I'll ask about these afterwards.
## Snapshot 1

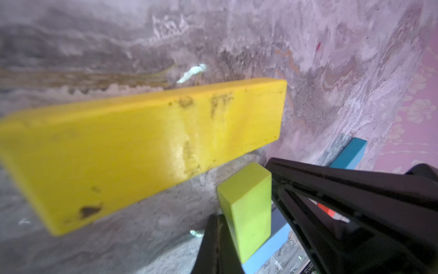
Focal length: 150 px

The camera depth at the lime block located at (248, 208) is 9 centimeters.
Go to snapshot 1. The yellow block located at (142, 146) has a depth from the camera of 4 centimeters.
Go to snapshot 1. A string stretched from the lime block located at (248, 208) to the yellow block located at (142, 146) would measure 7 centimeters.
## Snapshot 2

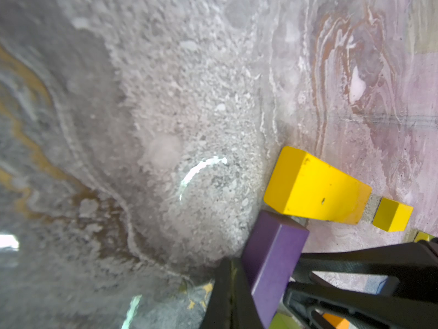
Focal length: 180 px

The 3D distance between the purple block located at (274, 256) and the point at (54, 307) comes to 9 centimeters.
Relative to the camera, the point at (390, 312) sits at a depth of 8 centimeters.
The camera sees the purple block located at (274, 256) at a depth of 9 centimeters.
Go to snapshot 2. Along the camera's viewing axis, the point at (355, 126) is 12 centimeters out.
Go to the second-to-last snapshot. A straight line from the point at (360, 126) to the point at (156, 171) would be 27 centimeters long.
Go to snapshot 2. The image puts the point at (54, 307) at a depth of 6 centimeters.
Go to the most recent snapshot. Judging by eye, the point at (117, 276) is 7 centimeters from the camera.
